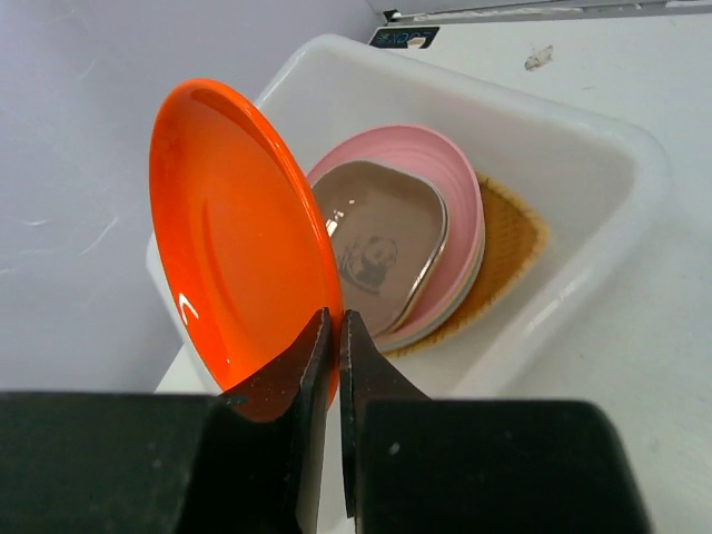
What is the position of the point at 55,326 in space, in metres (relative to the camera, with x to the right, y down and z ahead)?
(-0.354, 0.062, 0.507)

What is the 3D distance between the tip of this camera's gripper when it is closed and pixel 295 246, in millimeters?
42

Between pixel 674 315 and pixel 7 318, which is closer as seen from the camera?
pixel 674 315

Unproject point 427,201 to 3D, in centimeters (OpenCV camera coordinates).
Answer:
(5.6, -5.6, 34.1)

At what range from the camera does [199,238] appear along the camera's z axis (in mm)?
232

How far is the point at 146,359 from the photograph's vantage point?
598 mm

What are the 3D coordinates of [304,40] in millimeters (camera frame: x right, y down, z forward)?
(-72, -323, 599)

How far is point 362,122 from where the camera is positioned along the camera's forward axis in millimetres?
515

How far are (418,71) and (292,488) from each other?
349 millimetres

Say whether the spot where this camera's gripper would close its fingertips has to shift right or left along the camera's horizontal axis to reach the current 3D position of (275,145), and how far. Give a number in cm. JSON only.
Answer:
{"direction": "left", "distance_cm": 2.0}

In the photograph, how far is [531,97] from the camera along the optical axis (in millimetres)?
278

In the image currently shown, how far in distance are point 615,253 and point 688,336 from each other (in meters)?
0.126

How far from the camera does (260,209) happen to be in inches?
7.40

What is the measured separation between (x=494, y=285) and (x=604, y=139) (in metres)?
0.122

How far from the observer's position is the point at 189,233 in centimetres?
23.4

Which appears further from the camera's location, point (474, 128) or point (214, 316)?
point (474, 128)

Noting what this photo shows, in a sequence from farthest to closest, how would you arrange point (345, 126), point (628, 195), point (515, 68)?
point (345, 126)
point (515, 68)
point (628, 195)

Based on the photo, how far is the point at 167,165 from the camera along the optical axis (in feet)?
0.692

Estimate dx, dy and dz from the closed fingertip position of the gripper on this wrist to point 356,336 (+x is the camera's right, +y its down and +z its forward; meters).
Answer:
(0.006, 0.000, -0.034)

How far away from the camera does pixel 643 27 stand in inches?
15.56

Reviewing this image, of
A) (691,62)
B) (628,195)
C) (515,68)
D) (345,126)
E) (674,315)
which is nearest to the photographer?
(628,195)

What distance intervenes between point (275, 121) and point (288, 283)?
345 mm

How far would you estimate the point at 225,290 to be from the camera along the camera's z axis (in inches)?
9.00

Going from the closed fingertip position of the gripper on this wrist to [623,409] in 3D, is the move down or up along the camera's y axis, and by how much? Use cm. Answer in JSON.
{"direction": "down", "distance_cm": 7.5}

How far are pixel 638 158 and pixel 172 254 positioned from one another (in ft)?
0.824

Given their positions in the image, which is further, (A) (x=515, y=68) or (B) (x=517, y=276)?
(A) (x=515, y=68)

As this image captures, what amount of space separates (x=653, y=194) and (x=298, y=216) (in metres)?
0.179
